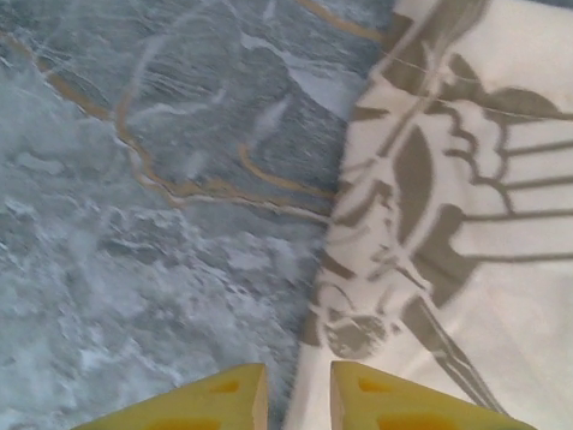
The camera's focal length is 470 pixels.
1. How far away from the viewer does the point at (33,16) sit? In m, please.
0.127 m
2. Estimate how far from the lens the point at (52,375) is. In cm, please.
13.2 cm
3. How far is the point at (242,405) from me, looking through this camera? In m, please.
0.072 m
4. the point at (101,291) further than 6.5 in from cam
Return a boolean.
false
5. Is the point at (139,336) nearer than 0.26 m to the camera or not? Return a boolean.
true
